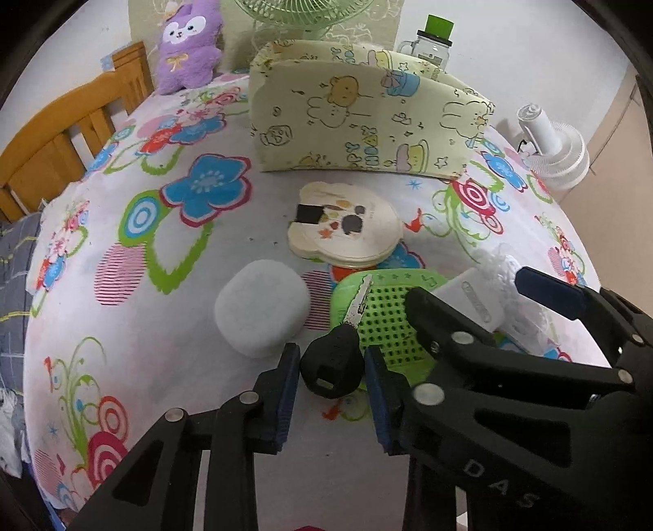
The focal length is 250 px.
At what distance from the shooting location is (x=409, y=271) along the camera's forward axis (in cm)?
15.5

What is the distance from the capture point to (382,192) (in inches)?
7.79

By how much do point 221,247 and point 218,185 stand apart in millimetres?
68

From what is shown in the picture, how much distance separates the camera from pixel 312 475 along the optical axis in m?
0.104

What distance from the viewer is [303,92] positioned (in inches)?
5.03

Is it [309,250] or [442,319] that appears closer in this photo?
[442,319]

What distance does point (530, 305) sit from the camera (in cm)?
14.5

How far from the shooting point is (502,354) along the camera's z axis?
0.189 ft

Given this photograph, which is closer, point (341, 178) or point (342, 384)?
point (342, 384)

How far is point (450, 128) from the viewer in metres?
0.160

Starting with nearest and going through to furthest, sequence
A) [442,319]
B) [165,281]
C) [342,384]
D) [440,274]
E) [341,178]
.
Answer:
[442,319], [342,384], [165,281], [440,274], [341,178]

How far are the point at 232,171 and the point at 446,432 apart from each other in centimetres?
22.9

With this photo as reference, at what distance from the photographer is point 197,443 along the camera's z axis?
6.1cm

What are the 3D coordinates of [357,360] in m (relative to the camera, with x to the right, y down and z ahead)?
(0.013, 0.036, 0.116)

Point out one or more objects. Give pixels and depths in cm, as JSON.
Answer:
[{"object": "small knife", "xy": [333, 365], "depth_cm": 11.2}, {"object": "green perforated lid", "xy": [388, 322], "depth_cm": 13.8}]

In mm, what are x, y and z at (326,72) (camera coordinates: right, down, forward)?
(-2, -134, 116)

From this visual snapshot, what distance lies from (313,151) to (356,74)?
7.4cm

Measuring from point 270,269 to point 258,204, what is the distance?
2.77 inches
